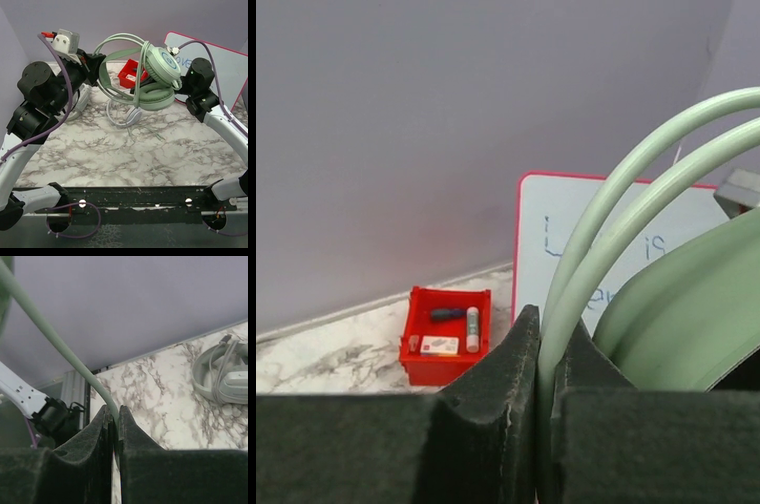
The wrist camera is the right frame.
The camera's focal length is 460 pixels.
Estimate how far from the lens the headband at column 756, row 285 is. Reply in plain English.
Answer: Looking through the camera, the headband at column 756, row 285 is about 0.103 m away.
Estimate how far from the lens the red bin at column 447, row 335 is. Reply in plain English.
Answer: Looking through the camera, the red bin at column 447, row 335 is about 0.760 m away.
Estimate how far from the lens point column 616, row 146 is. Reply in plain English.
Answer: Looking through the camera, point column 616, row 146 is about 0.857 m away.
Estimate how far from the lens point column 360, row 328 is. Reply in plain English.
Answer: Looking through the camera, point column 360, row 328 is about 0.770 m away.
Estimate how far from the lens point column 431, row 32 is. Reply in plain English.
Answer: Looking through the camera, point column 431, row 32 is about 0.571 m away.
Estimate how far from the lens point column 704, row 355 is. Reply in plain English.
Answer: Looking through the camera, point column 704, row 355 is about 0.100 m away.
